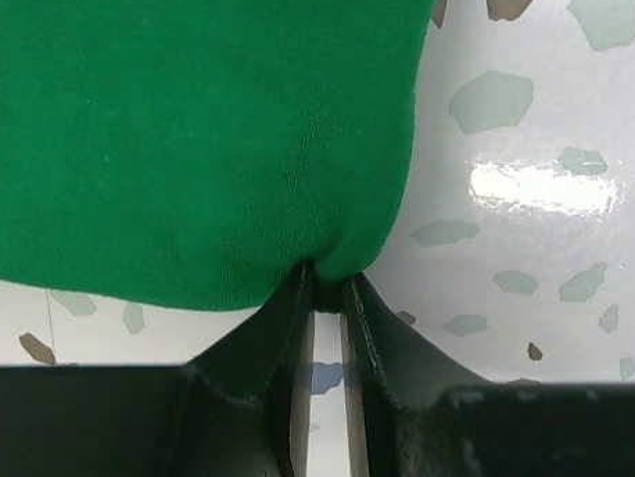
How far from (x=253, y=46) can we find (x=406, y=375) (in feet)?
0.270

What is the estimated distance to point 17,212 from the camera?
0.146 meters

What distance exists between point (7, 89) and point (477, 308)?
134mm

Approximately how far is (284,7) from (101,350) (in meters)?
0.121

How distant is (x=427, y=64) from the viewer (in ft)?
0.413

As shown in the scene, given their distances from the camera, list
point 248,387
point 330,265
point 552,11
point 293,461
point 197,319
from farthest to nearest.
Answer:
point 197,319, point 330,265, point 552,11, point 293,461, point 248,387

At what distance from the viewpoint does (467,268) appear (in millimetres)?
146

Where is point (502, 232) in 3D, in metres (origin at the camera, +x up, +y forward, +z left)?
(0.002, 0.140, -0.048)

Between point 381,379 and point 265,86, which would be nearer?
point 381,379

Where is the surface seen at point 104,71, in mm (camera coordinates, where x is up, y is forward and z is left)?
(40, 129, 51)

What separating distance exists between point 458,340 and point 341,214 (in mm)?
53

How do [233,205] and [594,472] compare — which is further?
[233,205]

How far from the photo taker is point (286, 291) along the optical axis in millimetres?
120

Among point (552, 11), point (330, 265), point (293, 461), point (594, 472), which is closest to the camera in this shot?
point (594, 472)

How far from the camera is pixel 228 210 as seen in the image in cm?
13.7

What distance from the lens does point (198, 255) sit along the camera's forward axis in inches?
5.65

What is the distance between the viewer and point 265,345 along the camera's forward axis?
0.090m

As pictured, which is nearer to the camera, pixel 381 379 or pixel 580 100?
pixel 381 379

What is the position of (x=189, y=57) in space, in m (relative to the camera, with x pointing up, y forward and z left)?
(0.042, 0.125, 0.030)

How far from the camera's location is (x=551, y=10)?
117 millimetres

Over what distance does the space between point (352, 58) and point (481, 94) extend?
0.032 meters

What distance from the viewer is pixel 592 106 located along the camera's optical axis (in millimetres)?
124

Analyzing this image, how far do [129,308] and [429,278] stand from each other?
90 mm
